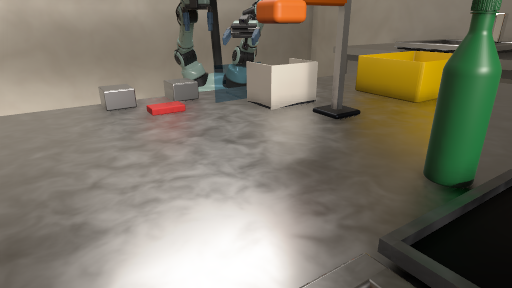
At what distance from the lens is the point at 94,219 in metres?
0.439

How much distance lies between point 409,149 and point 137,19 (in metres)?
3.310

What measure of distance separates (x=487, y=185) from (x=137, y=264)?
18.73 inches

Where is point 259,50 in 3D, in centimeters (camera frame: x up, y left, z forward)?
(120.9, -4.5, 419.9)

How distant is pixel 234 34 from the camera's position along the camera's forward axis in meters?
1.218

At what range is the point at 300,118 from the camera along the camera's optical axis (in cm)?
89.1

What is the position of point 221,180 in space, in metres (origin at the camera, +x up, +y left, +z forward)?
(-0.061, 0.058, 0.545)

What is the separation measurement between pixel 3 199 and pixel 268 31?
404.0 cm

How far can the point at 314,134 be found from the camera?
765mm

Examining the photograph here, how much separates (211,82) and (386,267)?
1.679 m

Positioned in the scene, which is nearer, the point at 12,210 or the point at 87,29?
the point at 12,210

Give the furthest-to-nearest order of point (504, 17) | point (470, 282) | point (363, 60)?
1. point (504, 17)
2. point (363, 60)
3. point (470, 282)

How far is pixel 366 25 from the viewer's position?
3809 mm

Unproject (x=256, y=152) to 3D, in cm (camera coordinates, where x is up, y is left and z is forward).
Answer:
(-1.7, -0.1, 66.1)

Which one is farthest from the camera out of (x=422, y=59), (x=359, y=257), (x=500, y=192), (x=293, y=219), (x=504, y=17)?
(x=504, y=17)

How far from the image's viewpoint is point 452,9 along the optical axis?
9.843 ft

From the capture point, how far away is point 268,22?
723 mm

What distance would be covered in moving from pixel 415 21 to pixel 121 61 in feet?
9.977

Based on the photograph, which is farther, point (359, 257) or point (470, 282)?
point (359, 257)

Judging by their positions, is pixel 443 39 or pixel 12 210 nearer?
pixel 12 210

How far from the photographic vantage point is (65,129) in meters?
0.811

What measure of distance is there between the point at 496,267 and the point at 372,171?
0.260m

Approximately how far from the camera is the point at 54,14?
2.932 metres
